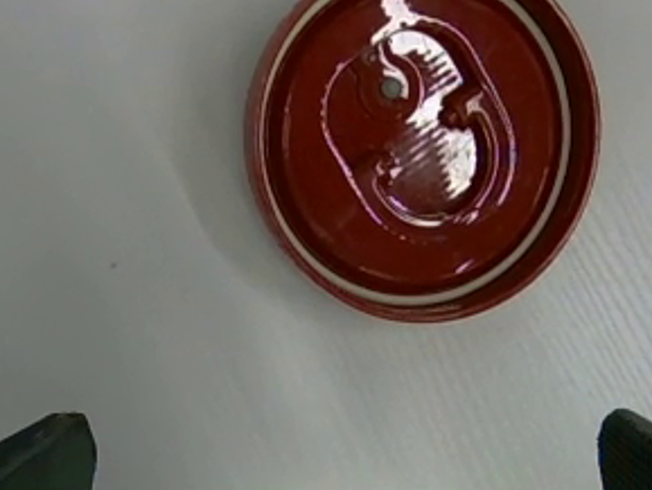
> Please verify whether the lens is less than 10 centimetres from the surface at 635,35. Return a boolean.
False
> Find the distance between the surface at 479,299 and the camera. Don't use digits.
Twenty-nine centimetres
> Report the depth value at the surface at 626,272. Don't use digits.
Thirty-one centimetres
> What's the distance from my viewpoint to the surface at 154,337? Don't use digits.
Twenty-nine centimetres
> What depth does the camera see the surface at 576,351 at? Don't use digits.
Thirty-one centimetres
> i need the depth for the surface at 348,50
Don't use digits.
Twenty-eight centimetres
